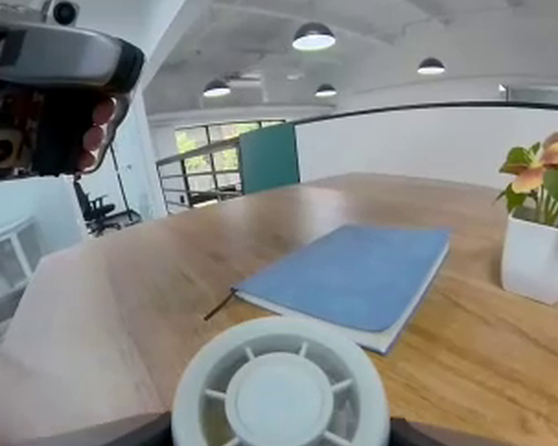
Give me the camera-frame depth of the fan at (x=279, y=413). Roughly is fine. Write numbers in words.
Eight centimetres
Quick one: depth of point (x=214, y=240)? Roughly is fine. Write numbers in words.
Forty-three centimetres
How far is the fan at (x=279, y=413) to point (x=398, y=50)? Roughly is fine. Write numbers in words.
Six hundred ninety-five centimetres
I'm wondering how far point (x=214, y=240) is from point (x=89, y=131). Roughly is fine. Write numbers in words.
Twenty-nine centimetres
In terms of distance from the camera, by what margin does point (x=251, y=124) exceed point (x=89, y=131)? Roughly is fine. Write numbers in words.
Five hundred seventy-seven centimetres
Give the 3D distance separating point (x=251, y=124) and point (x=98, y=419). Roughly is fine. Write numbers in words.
Six hundred twenty-two centimetres
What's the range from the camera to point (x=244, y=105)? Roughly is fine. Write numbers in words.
Five hundred seventy-five centimetres
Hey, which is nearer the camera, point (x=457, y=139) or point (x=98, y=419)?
Point (x=98, y=419)
